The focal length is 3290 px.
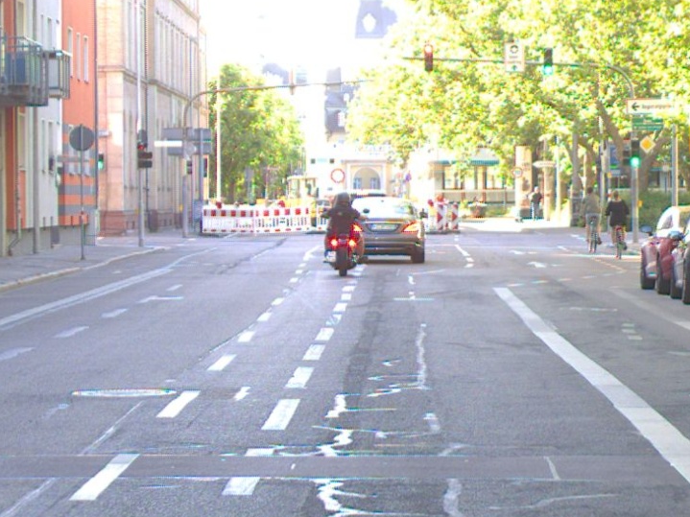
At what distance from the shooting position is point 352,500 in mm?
15685

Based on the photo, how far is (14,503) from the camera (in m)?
15.5

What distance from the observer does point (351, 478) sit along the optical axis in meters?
16.8

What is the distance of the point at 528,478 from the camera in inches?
661

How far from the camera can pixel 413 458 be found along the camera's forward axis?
18130 millimetres

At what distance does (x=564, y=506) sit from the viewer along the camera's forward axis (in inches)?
598

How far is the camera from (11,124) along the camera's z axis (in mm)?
77878

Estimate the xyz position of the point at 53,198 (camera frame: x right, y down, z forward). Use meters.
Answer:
(-6.96, -1.44, 78.70)

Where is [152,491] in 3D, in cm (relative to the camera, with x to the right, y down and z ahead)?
(-94, 112, 1603)

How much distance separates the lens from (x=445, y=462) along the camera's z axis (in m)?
17.8

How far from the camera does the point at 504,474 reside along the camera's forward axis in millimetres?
17194
